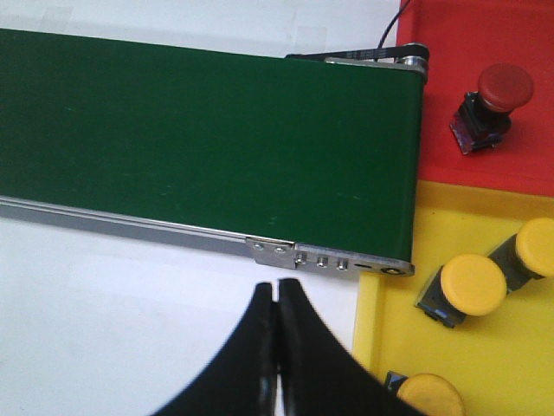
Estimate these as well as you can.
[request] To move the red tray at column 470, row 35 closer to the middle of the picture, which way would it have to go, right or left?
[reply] left
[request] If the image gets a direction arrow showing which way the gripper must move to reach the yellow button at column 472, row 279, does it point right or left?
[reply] right
